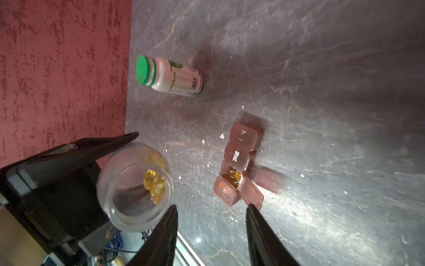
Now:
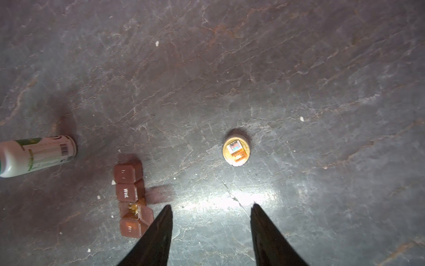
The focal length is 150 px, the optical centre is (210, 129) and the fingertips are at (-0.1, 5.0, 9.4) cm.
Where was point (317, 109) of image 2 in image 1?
out of view
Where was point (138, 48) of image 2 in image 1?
out of view
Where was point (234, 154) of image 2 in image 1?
out of view
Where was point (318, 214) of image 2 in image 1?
out of view
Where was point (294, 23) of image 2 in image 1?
out of view
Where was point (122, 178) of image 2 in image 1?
[238, 139]
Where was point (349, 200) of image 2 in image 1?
out of view
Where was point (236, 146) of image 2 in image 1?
out of view
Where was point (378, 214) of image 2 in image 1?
out of view
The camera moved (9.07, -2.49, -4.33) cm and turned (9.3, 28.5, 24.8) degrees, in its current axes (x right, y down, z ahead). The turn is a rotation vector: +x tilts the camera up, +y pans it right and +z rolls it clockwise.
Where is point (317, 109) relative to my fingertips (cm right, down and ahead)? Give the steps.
Match in image 1: out of view, so can't triangulate
Estimated depth ≈ 18.8 cm
Right of the camera ≈ 13.5 cm
Down from the camera ≈ -2.3 cm
From the fingertips = (right, down, depth) - fingertips = (13.5, -2.3, 18.8) - (-0.1, 5.0, 9.4) = (13.6, -7.3, 9.4) cm
Between the fingers? no
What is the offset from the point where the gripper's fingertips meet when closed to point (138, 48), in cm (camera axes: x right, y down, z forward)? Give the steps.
Match in image 1: out of view, so can't triangulate
Estimated depth ≈ 24.2 cm
Right of the camera ≈ -11.6 cm
Down from the camera ≈ -12.3 cm
From the fingertips = (right, down, depth) - fingertips = (-11.6, -12.3, 24.2) - (-0.1, 5.0, 9.4) = (-11.5, -17.3, 14.8) cm
Between the fingers? no
